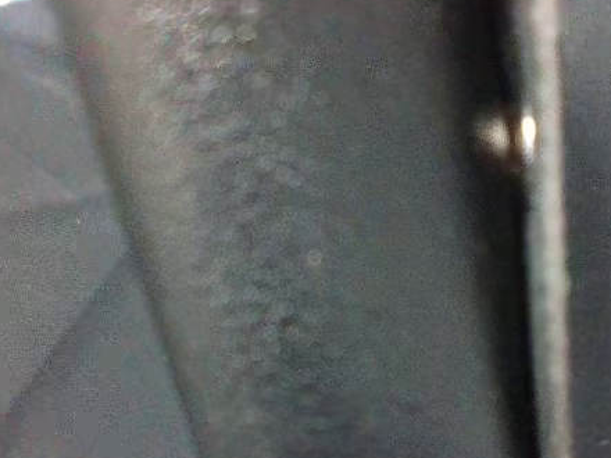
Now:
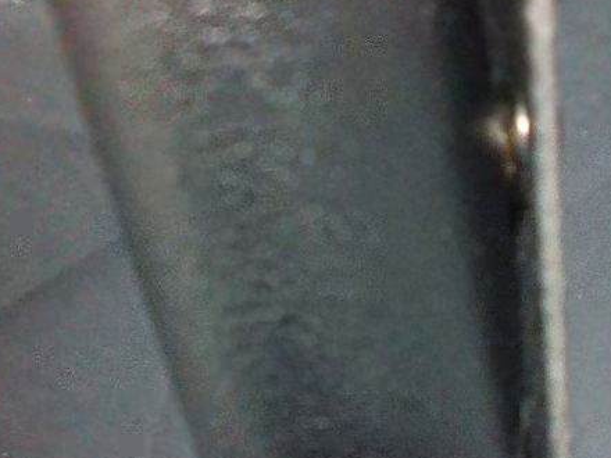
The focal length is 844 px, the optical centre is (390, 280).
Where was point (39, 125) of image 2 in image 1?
out of view
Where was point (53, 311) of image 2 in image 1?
[63, 395]
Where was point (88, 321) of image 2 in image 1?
[100, 393]
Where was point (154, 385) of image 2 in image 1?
[191, 433]
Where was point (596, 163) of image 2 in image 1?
[573, 29]
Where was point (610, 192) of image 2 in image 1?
[601, 57]
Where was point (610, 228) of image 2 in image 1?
out of view
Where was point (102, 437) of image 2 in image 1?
out of view
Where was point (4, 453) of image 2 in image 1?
out of view
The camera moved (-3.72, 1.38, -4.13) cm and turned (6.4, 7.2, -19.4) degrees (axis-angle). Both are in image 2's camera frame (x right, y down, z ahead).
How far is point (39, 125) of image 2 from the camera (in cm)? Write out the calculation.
In image 1: out of view, so can't triangulate
Depth by eye ≈ 31.2 cm
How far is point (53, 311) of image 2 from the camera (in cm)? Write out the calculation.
In image 1: (63, 395)
Lens distortion: small
With the camera's turn undone = (63, 395) rotated by (-6.4, -7.2, 19.4) degrees = (-108, 357)
Parallax in x = -108 - 53 = -161 px
Pixels from centre = -108 - 390 = -498 px
Depth = (focal length · move right - pixels from centre · move ahead) / parallax = (844 · (-3.72) - (-498) · (-4.13)) / (-161) = (-3139.68 - 2056.74) / (-161) = -5196.42 / (-161) = 32.3 cm
